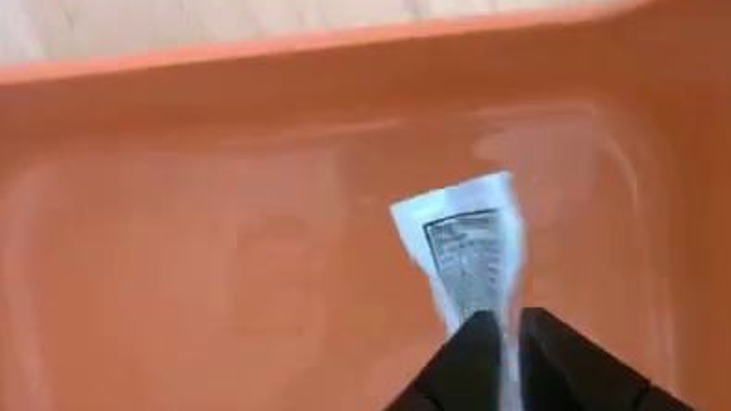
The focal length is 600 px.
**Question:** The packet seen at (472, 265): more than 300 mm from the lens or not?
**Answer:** Nope

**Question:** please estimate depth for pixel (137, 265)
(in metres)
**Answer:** Estimated at 0.163 m.

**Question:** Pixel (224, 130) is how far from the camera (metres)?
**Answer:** The depth is 0.157 m.

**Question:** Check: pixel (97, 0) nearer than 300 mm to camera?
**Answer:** Yep

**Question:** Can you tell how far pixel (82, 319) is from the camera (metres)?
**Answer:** It's 0.165 m away.

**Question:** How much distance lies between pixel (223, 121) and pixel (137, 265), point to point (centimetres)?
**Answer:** Straight line: 4.5 cm.

